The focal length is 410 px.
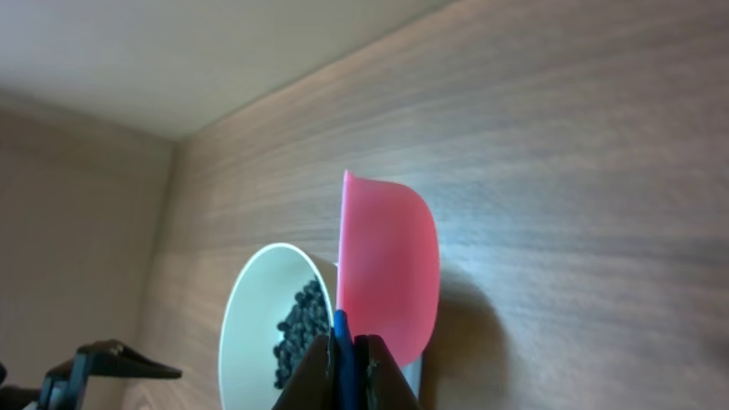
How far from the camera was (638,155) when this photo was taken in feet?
0.803

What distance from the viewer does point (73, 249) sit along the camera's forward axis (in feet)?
2.715

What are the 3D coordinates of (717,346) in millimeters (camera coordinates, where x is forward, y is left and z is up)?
(203, -172, -69)

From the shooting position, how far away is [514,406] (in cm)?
26.6

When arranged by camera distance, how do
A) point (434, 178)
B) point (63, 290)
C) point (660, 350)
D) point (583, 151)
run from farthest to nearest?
1. point (63, 290)
2. point (434, 178)
3. point (583, 151)
4. point (660, 350)

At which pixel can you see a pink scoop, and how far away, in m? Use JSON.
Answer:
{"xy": [385, 269], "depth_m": 0.127}

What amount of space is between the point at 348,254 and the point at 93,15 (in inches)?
21.39

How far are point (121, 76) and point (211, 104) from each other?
0.480 feet

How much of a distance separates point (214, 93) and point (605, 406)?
0.660 meters

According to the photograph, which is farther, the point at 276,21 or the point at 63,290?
the point at 63,290

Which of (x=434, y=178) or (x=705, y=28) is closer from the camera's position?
(x=705, y=28)

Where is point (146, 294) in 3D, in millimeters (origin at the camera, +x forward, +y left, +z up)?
(913, 503, -207)

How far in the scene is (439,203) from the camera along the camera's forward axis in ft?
1.138

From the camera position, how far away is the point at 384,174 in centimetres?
40.5

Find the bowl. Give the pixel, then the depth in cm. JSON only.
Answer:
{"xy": [248, 345], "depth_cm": 37.7}

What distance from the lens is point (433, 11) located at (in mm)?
400

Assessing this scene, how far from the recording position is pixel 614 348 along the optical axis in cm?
23.3

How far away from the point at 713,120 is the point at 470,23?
20.4 cm

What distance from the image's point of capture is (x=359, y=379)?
0.260 ft
